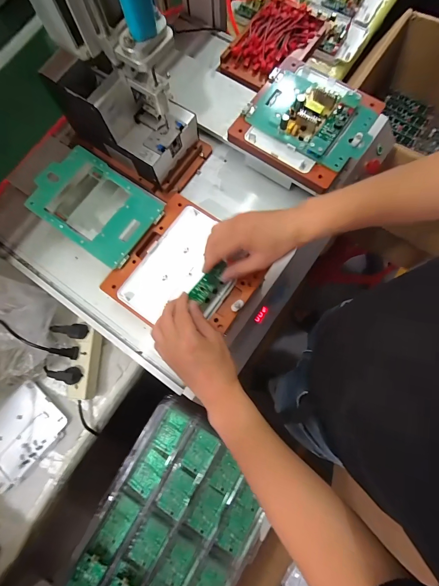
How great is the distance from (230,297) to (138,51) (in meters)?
0.32

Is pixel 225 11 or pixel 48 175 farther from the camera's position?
pixel 225 11

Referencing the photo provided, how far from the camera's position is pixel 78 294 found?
1.667ft

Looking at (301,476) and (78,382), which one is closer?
(301,476)

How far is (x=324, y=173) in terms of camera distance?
470 millimetres

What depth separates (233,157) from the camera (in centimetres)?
55.2

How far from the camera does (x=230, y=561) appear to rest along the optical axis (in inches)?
26.95

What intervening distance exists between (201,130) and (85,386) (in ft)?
1.84

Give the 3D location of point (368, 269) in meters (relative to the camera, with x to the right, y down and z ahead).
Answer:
(0.706, -0.111, 1.356)

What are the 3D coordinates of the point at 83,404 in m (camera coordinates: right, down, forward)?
(-0.288, 0.237, 0.608)

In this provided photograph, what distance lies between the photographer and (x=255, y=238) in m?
0.36

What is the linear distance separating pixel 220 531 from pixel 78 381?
1.622 feet

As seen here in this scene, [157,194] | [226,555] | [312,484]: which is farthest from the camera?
[226,555]

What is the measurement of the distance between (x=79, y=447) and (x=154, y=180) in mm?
552

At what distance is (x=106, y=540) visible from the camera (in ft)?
2.25

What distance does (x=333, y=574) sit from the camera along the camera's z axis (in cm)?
25.0

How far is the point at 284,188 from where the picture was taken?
53.4 centimetres

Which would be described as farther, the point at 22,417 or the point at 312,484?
the point at 22,417

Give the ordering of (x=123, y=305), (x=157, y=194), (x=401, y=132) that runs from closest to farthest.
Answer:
(x=123, y=305)
(x=157, y=194)
(x=401, y=132)

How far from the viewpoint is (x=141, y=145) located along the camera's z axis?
0.48 meters

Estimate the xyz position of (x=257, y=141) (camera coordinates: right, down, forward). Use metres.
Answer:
(0.065, -0.260, 0.490)

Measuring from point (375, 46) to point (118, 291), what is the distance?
935 mm

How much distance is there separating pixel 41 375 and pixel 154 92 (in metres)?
0.58
